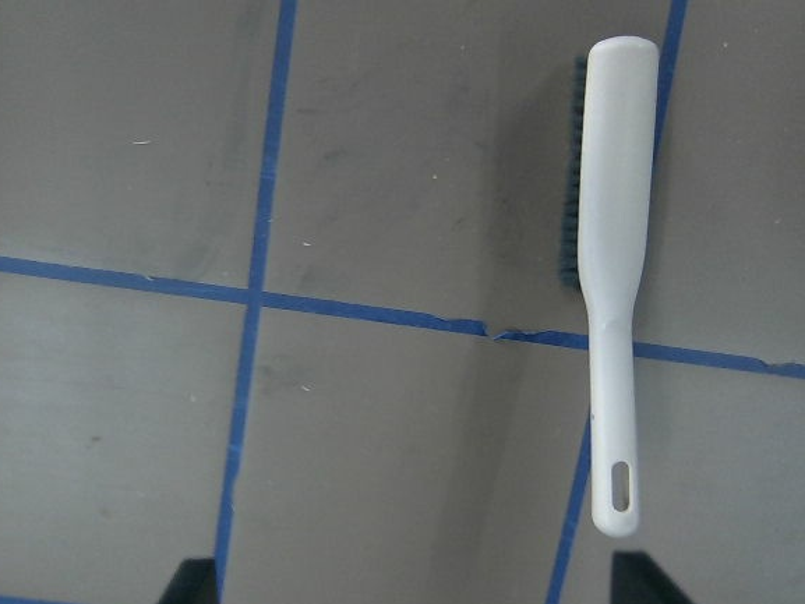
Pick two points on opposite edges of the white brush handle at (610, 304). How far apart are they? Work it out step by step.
Physical size ≈ 27.8 cm
Opposite edges: (601, 530), (622, 38)
Size in pixels = √((622 − 601)² + (530 − 38)²) = 492 px
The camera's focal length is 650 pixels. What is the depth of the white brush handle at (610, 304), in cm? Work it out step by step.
Distance = focal length × physical size ÷ size in pixels = 650 × 27.8 ÷ 492 = 36.7 cm
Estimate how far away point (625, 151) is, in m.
0.37
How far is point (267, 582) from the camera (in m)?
0.46
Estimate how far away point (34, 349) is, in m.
0.42
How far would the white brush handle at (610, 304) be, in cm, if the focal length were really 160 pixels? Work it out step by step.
Distance = focal length × physical size ÷ size in pixels = 160 × 27.8 ÷ 492 = 9.0 cm
